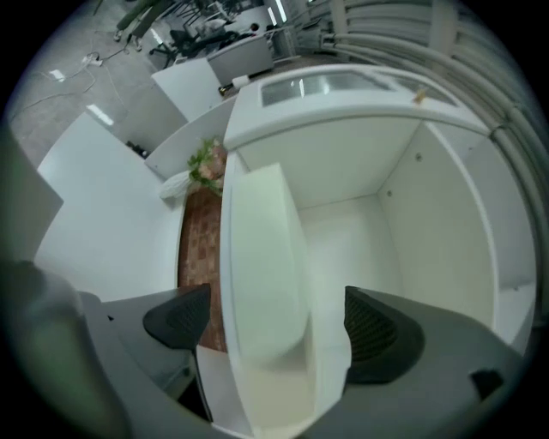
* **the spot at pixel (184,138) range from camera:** 15 inches
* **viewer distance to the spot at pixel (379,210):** 12 inches
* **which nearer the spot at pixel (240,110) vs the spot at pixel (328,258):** the spot at pixel (240,110)
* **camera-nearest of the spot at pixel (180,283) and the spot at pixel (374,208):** the spot at pixel (374,208)
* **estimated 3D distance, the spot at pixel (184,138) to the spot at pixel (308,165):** 19 inches
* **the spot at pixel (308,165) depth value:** 9 inches
